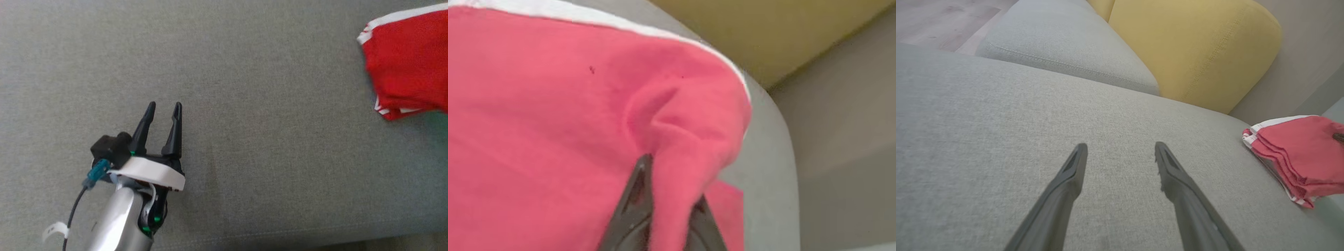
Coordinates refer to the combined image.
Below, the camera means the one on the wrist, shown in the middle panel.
Along the camera's viewing axis, the spot at pixel x=794, y=18 is 16.2 in out.
When the spot at pixel x=779, y=226 and the spot at pixel x=738, y=42 are compared by camera distance, the farther is the spot at pixel x=738, y=42.
Measured in 3D, the distance from the spot at pixel x=745, y=226 to the spot at pixel x=866, y=146 is 6.7 in.
